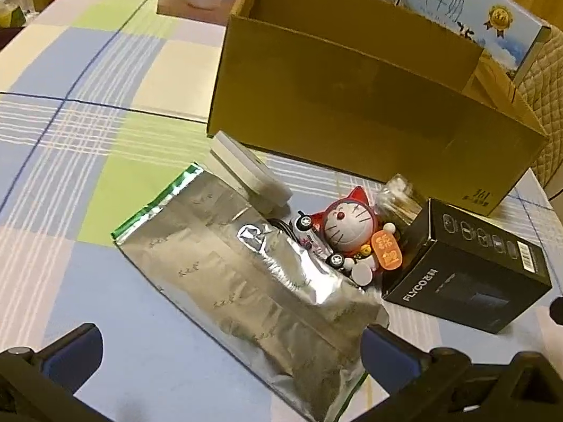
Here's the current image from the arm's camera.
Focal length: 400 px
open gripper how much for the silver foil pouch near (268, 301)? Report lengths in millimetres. around 77 mm
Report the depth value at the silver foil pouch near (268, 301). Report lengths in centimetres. around 22.8 cm
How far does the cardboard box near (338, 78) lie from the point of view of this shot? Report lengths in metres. around 0.301 m
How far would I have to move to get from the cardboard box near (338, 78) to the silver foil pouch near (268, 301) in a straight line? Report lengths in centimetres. around 19.4 cm
